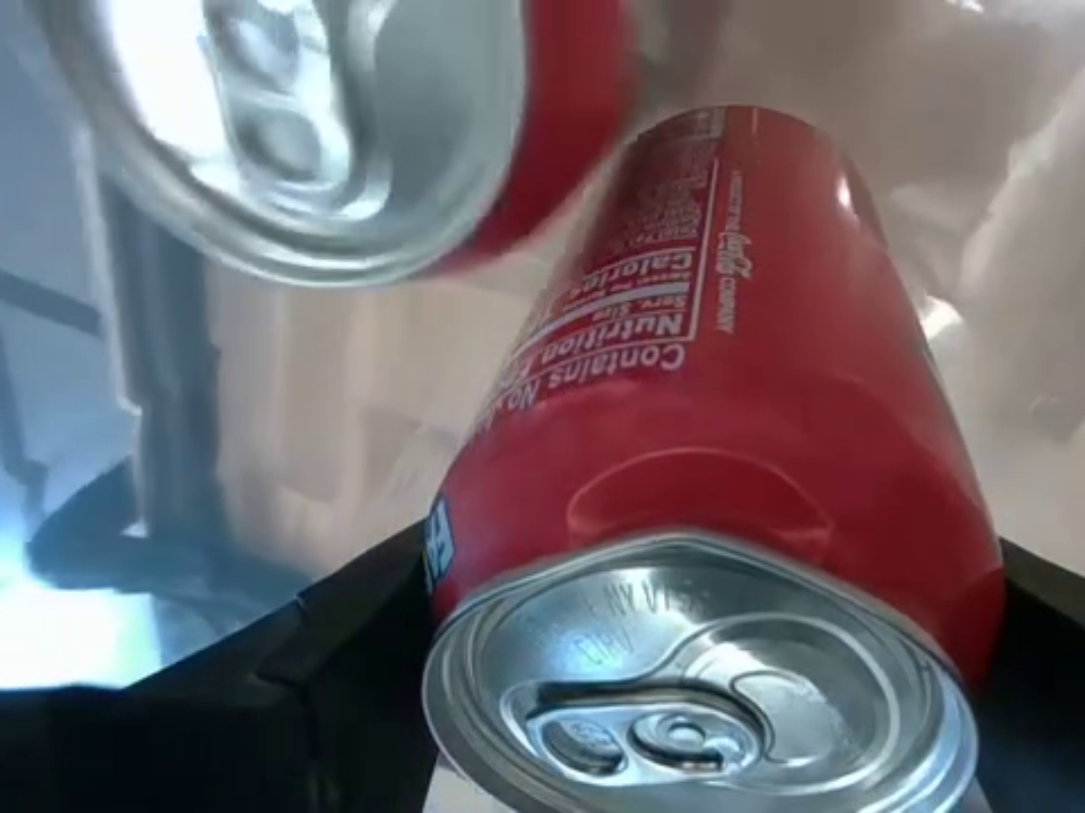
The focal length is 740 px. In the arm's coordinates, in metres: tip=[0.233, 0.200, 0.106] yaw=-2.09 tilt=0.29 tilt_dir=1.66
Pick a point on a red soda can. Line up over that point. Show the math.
Red soda can: pixel (713, 556)
Where the gripper would land: (693, 541)
Error right in the image ≈ 0.006 m
Error up in the image ≈ 0.029 m (as if seen from straight overhead; perspective puts the point's pixel below the landing spot)
Image right, in the arm's axes = (cos(yaw), sin(yaw)) = (cos(-2.09), sin(-2.09)) = (-0.496, -0.868)
Image up, in the arm's axes = (-sin(yaw), cos(yaw)) = (0.868, -0.496)
Move = error right · image right + error up · image up = 0.006 · (-0.496, -0.868) + 0.029 · (0.868, -0.496) = (0.022, -0.020) m
Goal = tip + move = (0.233, 0.200) + (0.022, -0.020) = (0.255, 0.180) m
Distance to move = √(0.022² + (-0.020)²) = 0.030 m
Lined up to begin with (within 0.02 m)? 0.030 ≥ 0.02, so no
